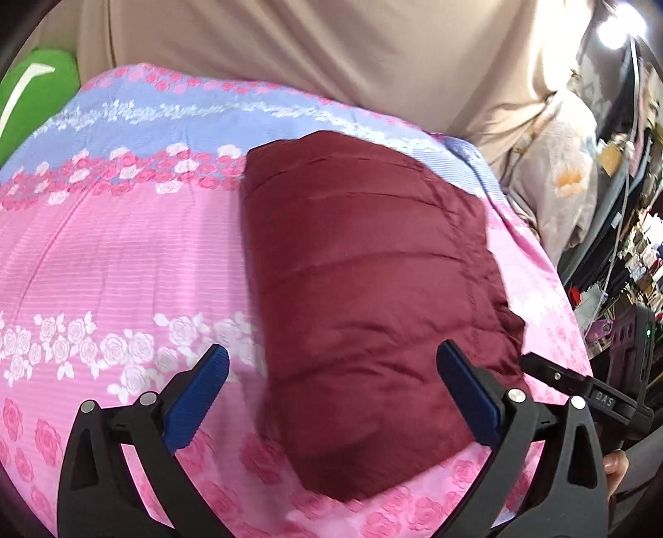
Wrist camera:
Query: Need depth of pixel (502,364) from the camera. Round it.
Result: 18 cm from the camera.
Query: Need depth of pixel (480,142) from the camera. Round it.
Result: 60 cm from the camera.
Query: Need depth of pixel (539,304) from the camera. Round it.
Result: 41 cm from the camera.
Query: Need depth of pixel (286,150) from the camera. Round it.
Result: 25 cm from the camera.
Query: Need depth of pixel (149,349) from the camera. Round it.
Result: 16 cm from the camera.
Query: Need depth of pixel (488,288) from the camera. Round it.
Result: 21 cm from the camera.
